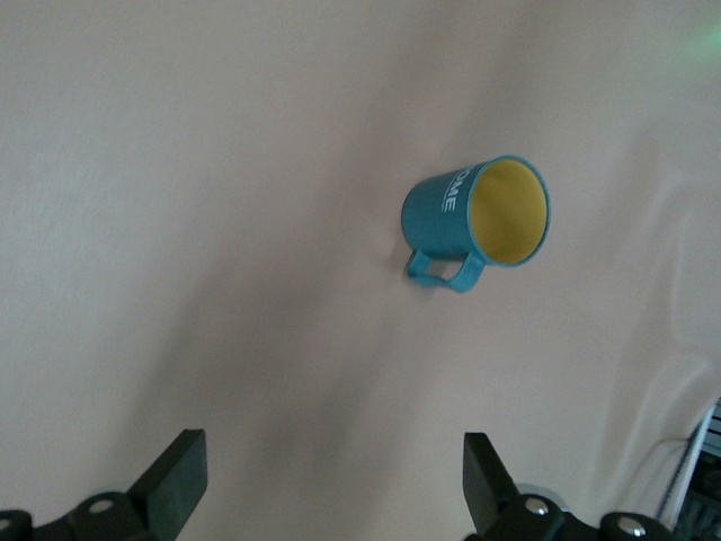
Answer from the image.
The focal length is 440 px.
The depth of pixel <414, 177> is 38.6 centimeters.
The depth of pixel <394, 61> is 37.1 centimeters.
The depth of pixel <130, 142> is 28.6 centimeters.
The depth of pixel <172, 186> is 29.9 centimeters.
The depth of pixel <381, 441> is 38.4 centimeters.
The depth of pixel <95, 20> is 27.4 centimeters.
